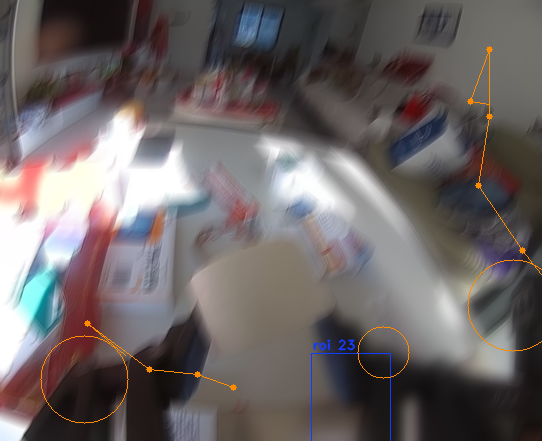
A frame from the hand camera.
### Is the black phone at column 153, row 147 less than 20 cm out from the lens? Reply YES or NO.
NO

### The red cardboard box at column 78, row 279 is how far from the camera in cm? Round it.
around 15 cm

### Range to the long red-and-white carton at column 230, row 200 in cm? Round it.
around 34 cm

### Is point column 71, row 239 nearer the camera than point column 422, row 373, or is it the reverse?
point column 422, row 373

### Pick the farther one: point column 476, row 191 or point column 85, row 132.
point column 85, row 132

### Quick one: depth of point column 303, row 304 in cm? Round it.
around 8 cm

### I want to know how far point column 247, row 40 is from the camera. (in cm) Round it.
around 510 cm

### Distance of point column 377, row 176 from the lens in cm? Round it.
around 64 cm

